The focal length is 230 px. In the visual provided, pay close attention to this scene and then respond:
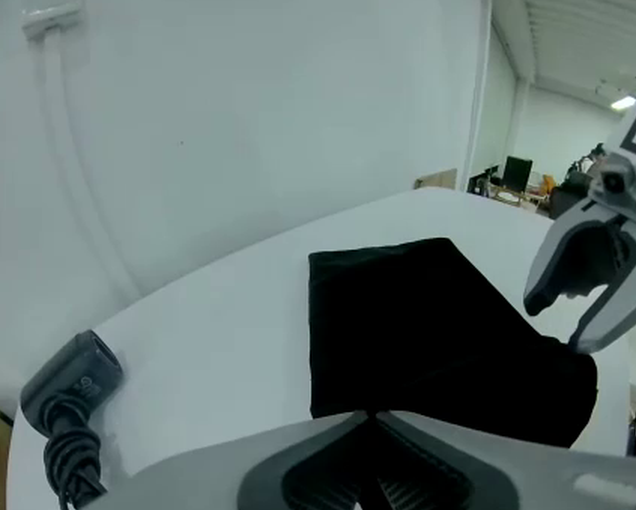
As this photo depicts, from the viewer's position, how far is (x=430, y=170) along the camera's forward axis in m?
1.070

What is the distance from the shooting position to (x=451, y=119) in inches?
42.63

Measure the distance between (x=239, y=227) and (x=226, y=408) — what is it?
383mm

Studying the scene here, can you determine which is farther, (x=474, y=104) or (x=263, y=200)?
(x=474, y=104)

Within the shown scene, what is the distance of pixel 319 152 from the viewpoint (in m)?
0.588

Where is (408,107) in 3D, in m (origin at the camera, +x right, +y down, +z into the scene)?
(0.312, -0.584, 0.781)

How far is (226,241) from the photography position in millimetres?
486

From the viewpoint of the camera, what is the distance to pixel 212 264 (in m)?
0.418

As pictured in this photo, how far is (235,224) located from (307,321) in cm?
31.6

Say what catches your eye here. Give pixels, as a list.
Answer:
- dryer (77,378)

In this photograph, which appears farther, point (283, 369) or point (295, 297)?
point (295, 297)

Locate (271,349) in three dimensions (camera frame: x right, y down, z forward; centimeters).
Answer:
(-5.3, 9.8, 23.1)

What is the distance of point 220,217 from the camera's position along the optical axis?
46.7cm

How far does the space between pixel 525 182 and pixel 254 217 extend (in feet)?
12.511

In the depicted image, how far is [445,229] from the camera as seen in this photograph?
0.424 metres

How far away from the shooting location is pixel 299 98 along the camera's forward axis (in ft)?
1.648

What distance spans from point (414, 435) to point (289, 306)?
0.235 meters

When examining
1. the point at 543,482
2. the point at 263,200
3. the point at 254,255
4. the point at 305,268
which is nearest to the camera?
the point at 543,482
